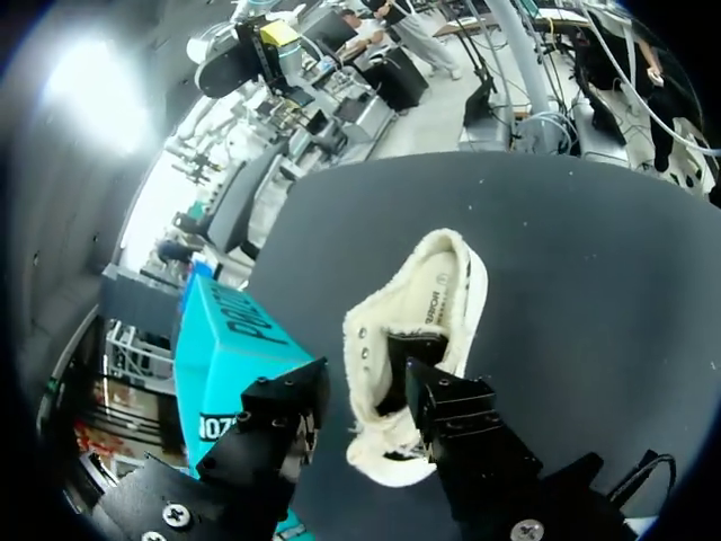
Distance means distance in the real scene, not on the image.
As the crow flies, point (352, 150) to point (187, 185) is 3.63m.
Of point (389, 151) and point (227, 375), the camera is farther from point (389, 151).
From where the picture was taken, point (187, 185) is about 3.31m away.
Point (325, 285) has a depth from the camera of 0.39m.
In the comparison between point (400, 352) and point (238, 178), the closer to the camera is point (400, 352).
